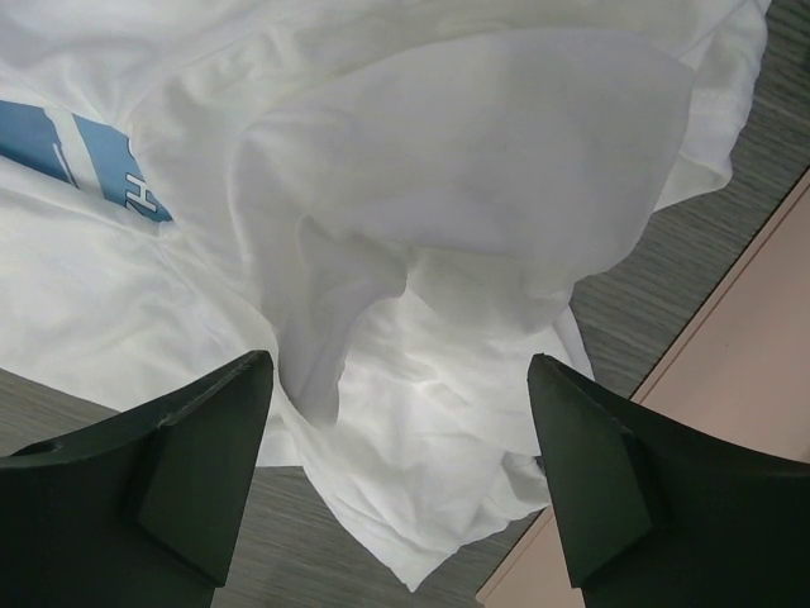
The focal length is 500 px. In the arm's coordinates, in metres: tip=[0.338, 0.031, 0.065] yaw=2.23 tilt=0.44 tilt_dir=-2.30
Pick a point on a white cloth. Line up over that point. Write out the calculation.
White cloth: at (392, 180)
Where the gripper would land: (407, 310)
Error right in the image ≈ -0.002 m
Error up in the image ≈ 0.051 m
Image right, in the arm's axes = (cos(yaw), sin(yaw)) = (cos(2.23), sin(2.23)) = (-0.612, 0.790)
Image up, in the arm's axes = (-sin(yaw), cos(yaw)) = (-0.790, -0.612)
Move = error right × image right + error up × image up = -0.002 × (-0.612, 0.790) + 0.051 × (-0.790, -0.612) = (-0.039, -0.033) m
Target = tip + move = (0.338, 0.031) + (-0.039, -0.033) = (0.299, -0.002) m
Distance to move = √((-0.039)² + (-0.033)²) = 0.051 m
Already lined up (within 0.02 m)? 0.051 ≥ 0.02, so no
